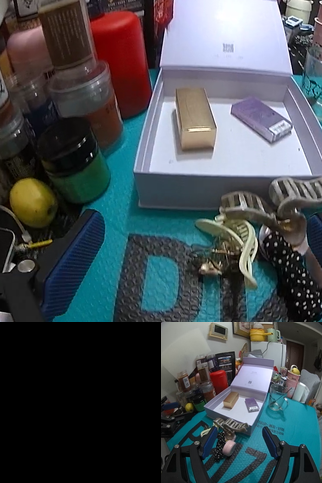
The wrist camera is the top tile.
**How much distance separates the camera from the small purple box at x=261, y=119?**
~34.7cm

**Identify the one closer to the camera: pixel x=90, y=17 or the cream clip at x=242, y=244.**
The cream clip at x=242, y=244

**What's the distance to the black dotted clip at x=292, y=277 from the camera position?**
~18.6cm

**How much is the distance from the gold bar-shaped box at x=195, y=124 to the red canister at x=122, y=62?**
~13.5cm

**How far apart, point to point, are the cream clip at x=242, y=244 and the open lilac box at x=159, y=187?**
~9.9cm

